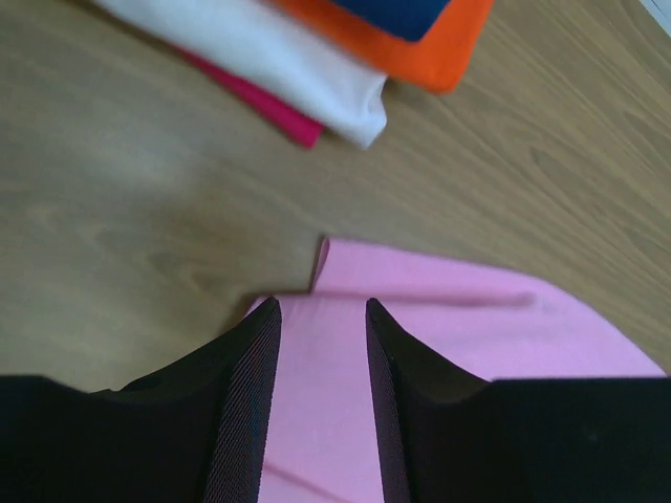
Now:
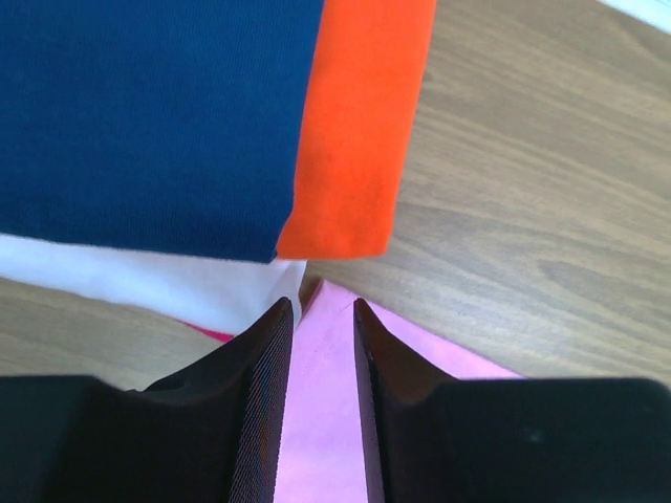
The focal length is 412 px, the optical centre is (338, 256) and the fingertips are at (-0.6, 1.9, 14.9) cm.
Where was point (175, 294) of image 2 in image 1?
[305, 74]
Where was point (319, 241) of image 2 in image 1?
[416, 65]
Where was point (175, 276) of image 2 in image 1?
[307, 58]
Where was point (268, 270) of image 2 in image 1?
[368, 79]
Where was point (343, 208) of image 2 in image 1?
[437, 44]
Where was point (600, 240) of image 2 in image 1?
[571, 143]
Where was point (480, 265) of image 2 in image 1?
[492, 138]
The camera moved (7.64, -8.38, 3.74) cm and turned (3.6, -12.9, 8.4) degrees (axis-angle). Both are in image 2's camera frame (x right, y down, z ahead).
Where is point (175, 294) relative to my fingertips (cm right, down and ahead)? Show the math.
Same point in image 1: (305, 74)
Lens distortion: small
Corrected for the turn = (305, 74) rotated by (-3.6, 12.9, -8.4) degrees = (374, 104)
Parallax in x = 374 - 175 = 199 px
Pixels from centre = 374 - 338 = 36 px
Depth = (focal length × move right - pixels from centre × move ahead) / parallax = (412 × 7.64 - 36 × 3.74) / 199 = (3147.68 - 134.64) / 199 = 3013.04 / 199 = 15.1 cm
Right of the camera = (x - centre x) × depth / focal length = (175 - 338) × 15.1 / 412 = -6.0 cm
Down from the camera = (y - centre y) × depth / focal length = (294 - 256) × 15.1 / 412 = 1.4 cm
From the fingertips = (right, down, depth) - fingertips = (-6.0, 1.4, 15.1) - (-0.6, 1.9, 14.9) = (-5.4, -0.5, 0.2) cm
Between the fingers? no
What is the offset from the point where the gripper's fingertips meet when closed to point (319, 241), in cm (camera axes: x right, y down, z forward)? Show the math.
Same point in image 1: (416, 65)
Lens distortion: small
Corrected for the turn = (416, 65) rotated by (-3.6, 12.9, -8.4) degrees = (485, 68)
Parallax in y = 68 - 241 = -173 px
Pixels from centre = 68 - 256 = -188 px
Depth = (focal length × move down - pixels from centre × move ahead) / parallax = (412 × (-8.38) - (-188) × 3.74) / (-173) = (-3452.56 - (-703.12)) / (-173) = -2749.44 / (-173) = 15.9 cm
Right of the camera = (x - centre x) × depth / focal length = (319 - 338) × 15.9 / 412 = -0.7 cm
Down from the camera = (y - centre y) × depth / focal length = (241 - 256) × 15.9 / 412 = -0.6 cm
From the fingertips = (right, down, depth) - fingertips = (-0.7, -0.6, 15.9) - (-0.6, 1.9, 14.9) = (-0.1, -2.5, 1.0) cm
Between the fingers? no
